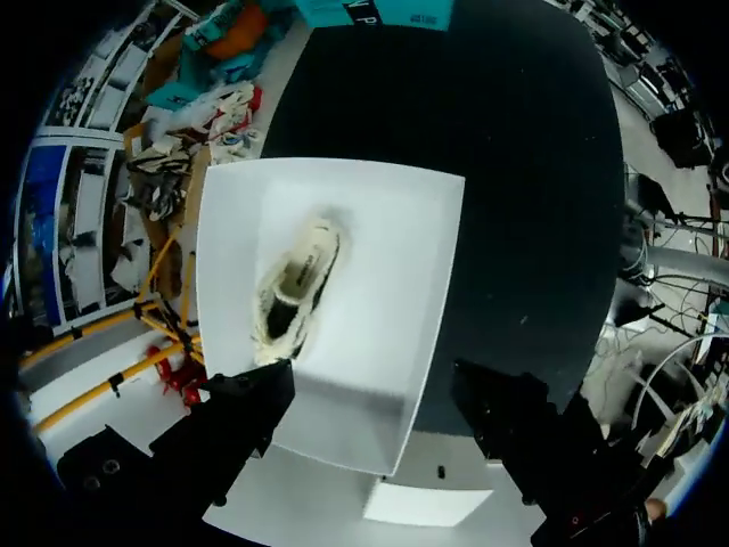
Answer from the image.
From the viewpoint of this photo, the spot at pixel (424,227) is 13.0 inches away.
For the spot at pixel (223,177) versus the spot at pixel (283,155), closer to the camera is the spot at pixel (223,177).
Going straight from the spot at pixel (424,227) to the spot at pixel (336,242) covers 4.9 inches.
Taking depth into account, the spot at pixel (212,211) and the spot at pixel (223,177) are 1.9 inches apart.
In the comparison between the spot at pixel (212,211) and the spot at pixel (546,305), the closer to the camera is the spot at pixel (212,211).
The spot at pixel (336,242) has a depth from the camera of 12.7 inches.
